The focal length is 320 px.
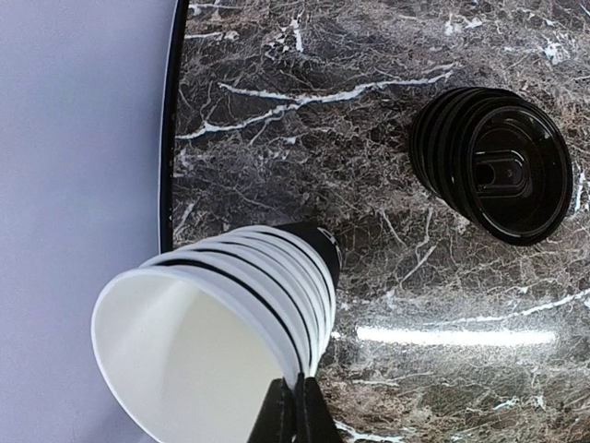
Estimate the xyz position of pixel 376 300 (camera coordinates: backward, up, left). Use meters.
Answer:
(-0.281, -0.072, -0.083)

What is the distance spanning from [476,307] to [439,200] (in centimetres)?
10.9

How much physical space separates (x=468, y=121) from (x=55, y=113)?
12.45 inches

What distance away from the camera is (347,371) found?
11.60 inches

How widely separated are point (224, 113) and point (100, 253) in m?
0.19

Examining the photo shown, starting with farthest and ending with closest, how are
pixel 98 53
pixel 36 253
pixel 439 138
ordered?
1. pixel 98 53
2. pixel 36 253
3. pixel 439 138

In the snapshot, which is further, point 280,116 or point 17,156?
point 280,116

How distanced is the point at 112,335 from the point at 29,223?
174 millimetres

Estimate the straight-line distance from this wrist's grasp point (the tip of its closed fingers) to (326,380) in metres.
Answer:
0.24

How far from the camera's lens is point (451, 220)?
25.6 centimetres

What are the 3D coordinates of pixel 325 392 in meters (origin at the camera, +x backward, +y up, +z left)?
(-0.303, -0.181, -0.041)

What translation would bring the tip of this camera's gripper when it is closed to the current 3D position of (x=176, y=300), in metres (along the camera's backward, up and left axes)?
(-0.044, 0.018, 0.053)

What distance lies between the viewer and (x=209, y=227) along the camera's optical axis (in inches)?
12.45

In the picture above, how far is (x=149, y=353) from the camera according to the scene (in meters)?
0.13

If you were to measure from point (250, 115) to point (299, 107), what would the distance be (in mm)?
49

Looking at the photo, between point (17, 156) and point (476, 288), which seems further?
point (476, 288)

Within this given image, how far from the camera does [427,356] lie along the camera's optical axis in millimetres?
272

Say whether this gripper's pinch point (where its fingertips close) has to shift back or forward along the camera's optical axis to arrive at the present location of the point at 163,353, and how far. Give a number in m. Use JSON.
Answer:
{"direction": "forward", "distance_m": 0.038}

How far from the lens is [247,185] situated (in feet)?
0.99

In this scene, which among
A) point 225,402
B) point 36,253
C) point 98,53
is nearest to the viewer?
point 225,402

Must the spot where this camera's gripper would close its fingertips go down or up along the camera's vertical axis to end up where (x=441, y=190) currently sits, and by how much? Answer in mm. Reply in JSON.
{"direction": "up", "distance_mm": 75}

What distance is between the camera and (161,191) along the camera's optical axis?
364 millimetres

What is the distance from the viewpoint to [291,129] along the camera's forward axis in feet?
0.93

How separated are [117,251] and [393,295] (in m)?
0.29

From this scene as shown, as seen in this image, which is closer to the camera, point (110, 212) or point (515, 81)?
point (515, 81)

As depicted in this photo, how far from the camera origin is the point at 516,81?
223mm

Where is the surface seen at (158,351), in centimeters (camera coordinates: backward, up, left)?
(-12.9, -5.9, 5.9)
